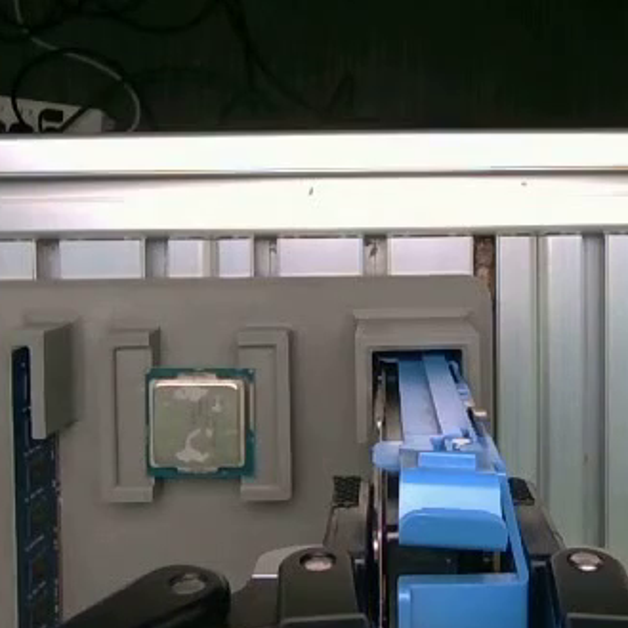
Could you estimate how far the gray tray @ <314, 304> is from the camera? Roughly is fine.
27 cm
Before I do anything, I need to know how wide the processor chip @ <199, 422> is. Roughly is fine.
4 cm
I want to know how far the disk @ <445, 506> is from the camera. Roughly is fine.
13 cm
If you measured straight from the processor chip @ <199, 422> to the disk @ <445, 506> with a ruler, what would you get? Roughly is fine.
15 cm
